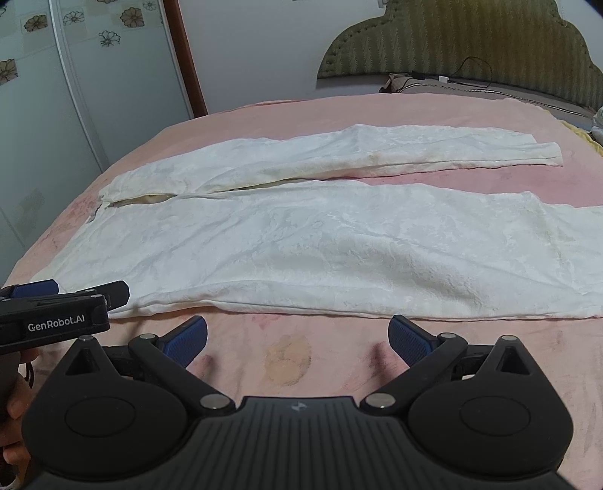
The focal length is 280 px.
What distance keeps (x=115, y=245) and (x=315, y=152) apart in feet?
1.051

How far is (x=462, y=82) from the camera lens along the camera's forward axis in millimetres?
1049

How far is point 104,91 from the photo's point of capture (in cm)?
83.5

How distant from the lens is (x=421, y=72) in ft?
3.728

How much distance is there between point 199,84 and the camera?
1435 millimetres

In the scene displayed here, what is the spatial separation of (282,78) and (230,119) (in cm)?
87.0

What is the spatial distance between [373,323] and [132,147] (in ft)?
4.433

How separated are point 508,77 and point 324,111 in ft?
4.218

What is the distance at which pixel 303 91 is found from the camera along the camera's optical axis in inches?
54.84

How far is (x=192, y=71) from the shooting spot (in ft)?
4.426

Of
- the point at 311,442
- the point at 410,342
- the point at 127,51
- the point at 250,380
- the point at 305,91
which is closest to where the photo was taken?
the point at 311,442

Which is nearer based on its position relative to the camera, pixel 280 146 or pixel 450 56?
pixel 280 146

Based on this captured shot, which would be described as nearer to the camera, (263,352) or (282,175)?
(263,352)

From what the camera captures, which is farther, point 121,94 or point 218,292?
point 121,94

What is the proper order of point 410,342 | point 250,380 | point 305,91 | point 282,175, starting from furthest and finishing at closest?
point 305,91
point 282,175
point 250,380
point 410,342

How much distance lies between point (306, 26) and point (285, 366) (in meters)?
1.610

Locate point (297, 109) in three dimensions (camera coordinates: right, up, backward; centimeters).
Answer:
(-1.9, 40.1, -70.0)

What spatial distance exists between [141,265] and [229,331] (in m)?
0.163

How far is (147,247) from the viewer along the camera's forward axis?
31.7 centimetres

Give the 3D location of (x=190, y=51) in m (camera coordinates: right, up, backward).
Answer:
(-0.704, 1.254, -1.281)

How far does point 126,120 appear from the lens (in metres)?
1.006

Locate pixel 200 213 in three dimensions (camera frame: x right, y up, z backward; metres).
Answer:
(-0.132, 0.052, -0.336)

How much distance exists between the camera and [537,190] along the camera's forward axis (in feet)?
0.964
